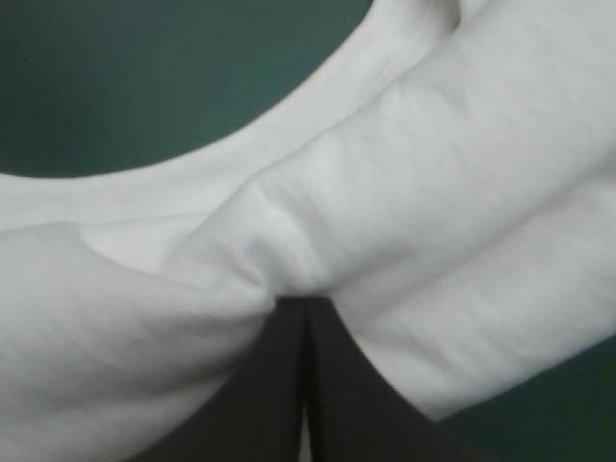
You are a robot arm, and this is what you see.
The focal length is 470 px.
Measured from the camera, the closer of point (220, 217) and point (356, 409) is point (356, 409).
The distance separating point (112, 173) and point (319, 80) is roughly 6.8 cm.
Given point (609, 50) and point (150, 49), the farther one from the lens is point (150, 49).
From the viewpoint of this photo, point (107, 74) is 14.0 cm away.
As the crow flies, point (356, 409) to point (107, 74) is 11.7 cm.
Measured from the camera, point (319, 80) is 14.7 cm away.
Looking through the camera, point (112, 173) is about 13.8 cm away.
